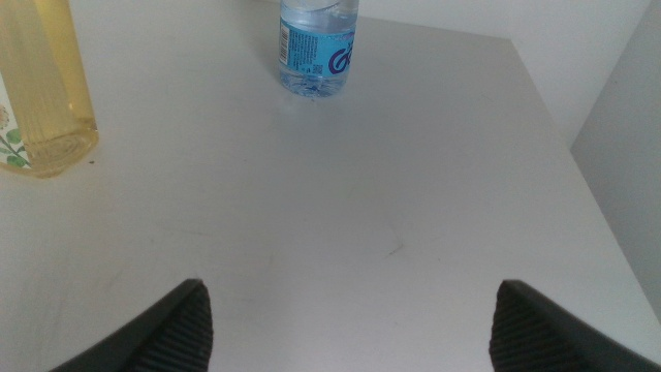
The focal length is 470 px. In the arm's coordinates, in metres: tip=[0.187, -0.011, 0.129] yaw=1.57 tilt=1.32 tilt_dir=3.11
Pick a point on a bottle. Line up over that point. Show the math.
Bottle: pixel (317, 21)
Going straight down, the gripper lands: below the image
Gap right in the image ≈ -0.015 m
Gap up in the image ≈ 0.304 m
Image right, in the arm's axes = (cos(yaw), sin(yaw)) = (cos(1.57), sin(1.57)) = (0.001, 1.000)
Image up, in the arm's axes = (-sin(yaw), cos(yaw)) = (-1.000, 0.001)
Move = gap right × image right + gap up × image up = -0.015 × (0.001, 1.000) + 0.304 × (-1.000, 0.001) = (-0.304, -0.015) m
Target = tip + move = (0.187, -0.011) + (-0.304, -0.015) = (-0.117, -0.026) m
Distance to move = √((-0.304)² + (-0.015)²) = 0.304 m
Lined up already (within 0.02 m)? 0.304 ≥ 0.02, so no
